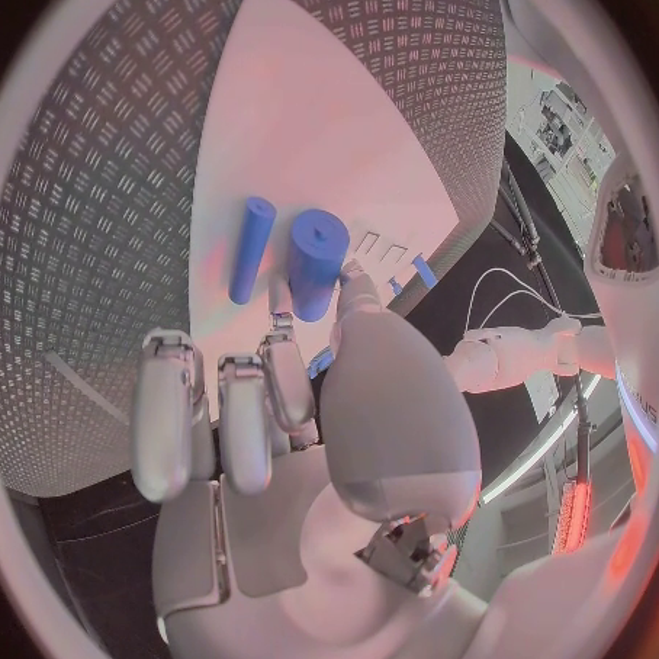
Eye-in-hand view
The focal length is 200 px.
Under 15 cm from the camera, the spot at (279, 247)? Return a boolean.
True
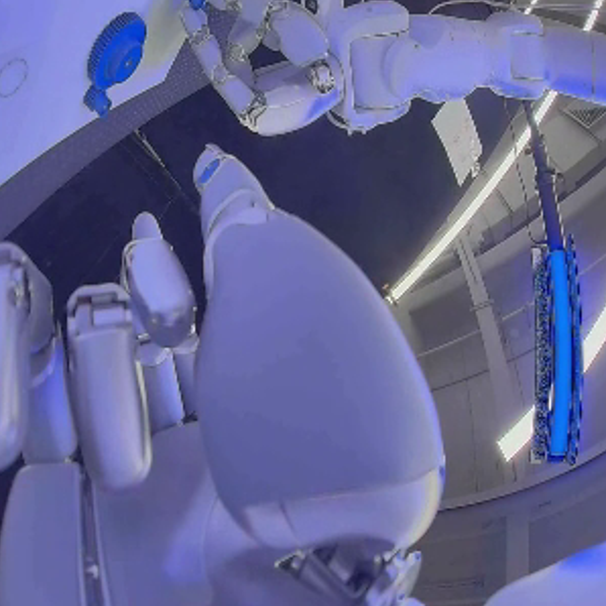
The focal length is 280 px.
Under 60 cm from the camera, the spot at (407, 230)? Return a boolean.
False
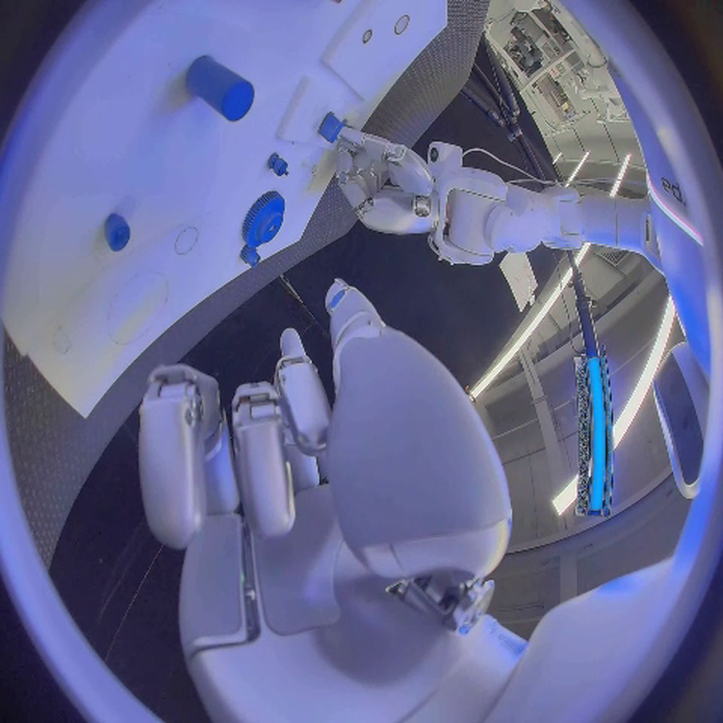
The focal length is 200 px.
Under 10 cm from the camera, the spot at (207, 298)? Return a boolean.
False
